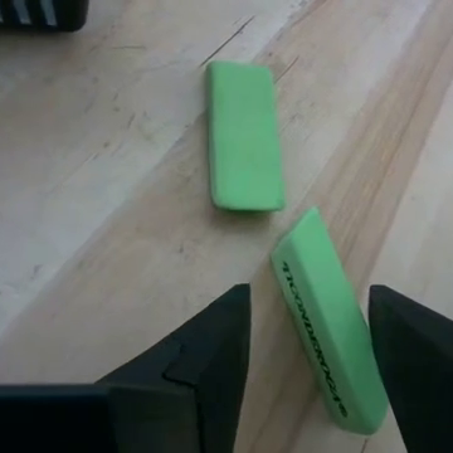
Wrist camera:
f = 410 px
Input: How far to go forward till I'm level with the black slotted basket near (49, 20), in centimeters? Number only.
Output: 3.8
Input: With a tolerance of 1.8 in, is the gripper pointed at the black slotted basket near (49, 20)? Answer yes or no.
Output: no
